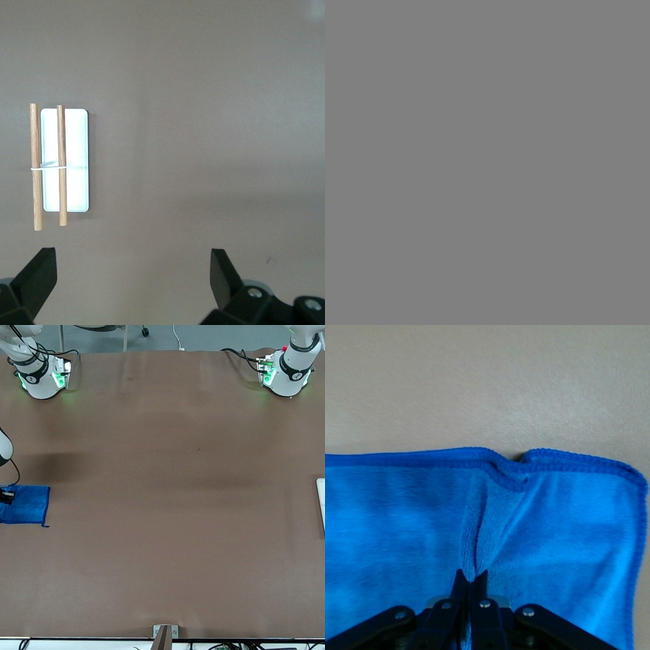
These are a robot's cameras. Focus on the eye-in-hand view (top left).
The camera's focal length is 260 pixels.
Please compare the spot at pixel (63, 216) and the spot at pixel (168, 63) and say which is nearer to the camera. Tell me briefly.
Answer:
It looks like the spot at pixel (63, 216) is nearer.
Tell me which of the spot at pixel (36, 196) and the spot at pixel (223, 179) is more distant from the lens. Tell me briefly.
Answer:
The spot at pixel (223, 179) is the more distant one.
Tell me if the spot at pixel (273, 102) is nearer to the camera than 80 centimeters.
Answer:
Yes
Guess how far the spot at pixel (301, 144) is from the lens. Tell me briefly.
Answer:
The spot at pixel (301, 144) sits about 64.8 centimeters away.
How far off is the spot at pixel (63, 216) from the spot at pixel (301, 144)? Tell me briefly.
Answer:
Roughly 57.1 centimeters.
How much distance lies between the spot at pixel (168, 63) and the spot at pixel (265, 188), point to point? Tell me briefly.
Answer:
About 37.9 centimeters.
